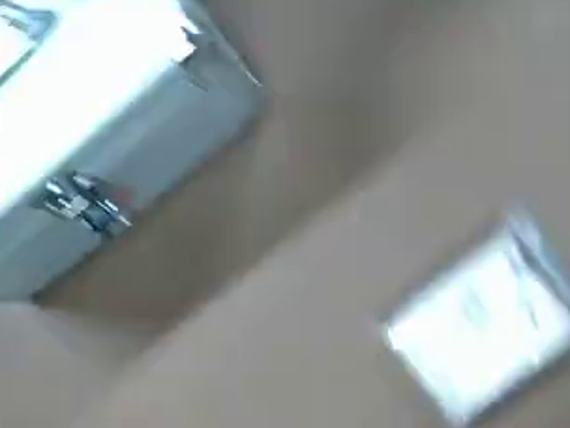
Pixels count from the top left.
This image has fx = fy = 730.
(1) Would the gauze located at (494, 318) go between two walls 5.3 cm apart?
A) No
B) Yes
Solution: A)
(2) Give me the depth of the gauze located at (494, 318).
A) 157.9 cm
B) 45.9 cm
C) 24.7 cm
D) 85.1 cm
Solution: B)
